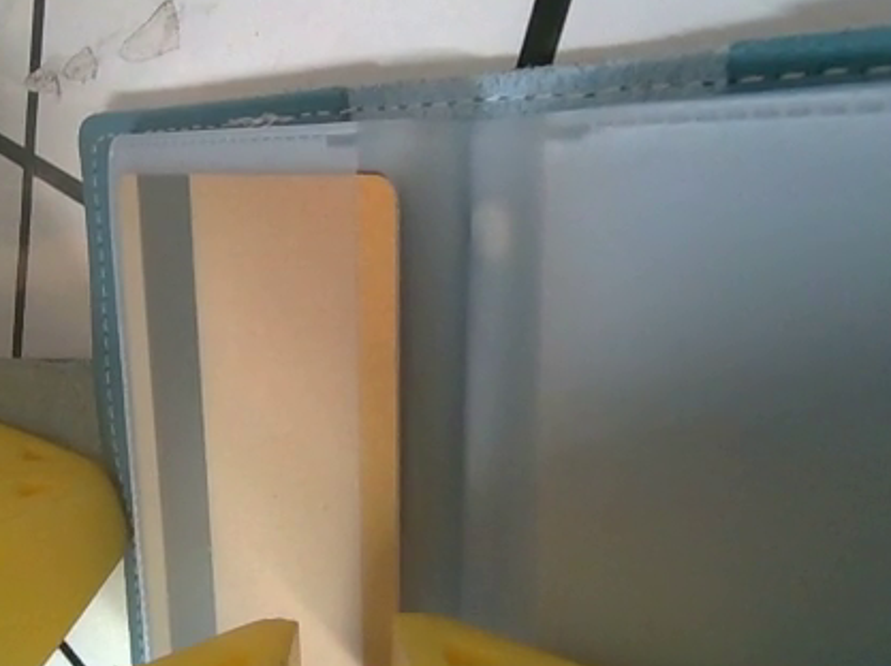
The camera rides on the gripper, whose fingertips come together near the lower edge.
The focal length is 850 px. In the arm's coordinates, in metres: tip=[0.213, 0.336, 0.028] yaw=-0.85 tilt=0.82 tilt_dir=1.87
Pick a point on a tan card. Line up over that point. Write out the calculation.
Tan card: pixel (289, 406)
Where the gripper would land: (374, 644)
Offset right in the image ~ -0.013 m
Offset up in the image ~ 0.026 m
Image right, in the arm's axes = (cos(yaw), sin(yaw)) = (cos(-0.85), sin(-0.85)) = (0.660, -0.751)
Image up, in the arm's axes = (-sin(yaw), cos(yaw)) = (0.751, 0.660)
Move = offset right * image right + offset up * image up = -0.013 * (0.660, -0.751) + 0.026 * (0.751, 0.660) = (0.011, 0.027) m
Target = tip + move = (0.213, 0.336) + (0.011, 0.027) = (0.224, 0.363) m
Distance to move = sqrt(0.011**2 + 0.027**2) = 0.029 m
Lined up before moving (within 0.02 m)? 0.029 >= 0.02, so no
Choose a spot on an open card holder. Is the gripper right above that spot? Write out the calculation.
Open card holder: pixel (757, 363)
Where the gripper would land: (374, 644)
Offset right in the image ~ 0.037 m
Offset up in the image ~ 0.036 m
Image right, in the arm's axes = (cos(yaw), sin(yaw)) = (cos(-0.85), sin(-0.85)) = (0.660, -0.751)
Image up, in the arm's axes = (-sin(yaw), cos(yaw)) = (0.751, 0.660)
Move = offset right * image right + offset up * image up = 0.037 * (0.660, -0.751) + 0.036 * (0.751, 0.660) = (0.051, -0.004) m
Target = tip + move = (0.213, 0.336) + (0.051, -0.004) = (0.264, 0.332) m
Distance to move = sqrt(0.051**2 + (-0.004)**2) = 0.051 m
Lined up (within 0.02 m)? 0.051 >= 0.02, so no
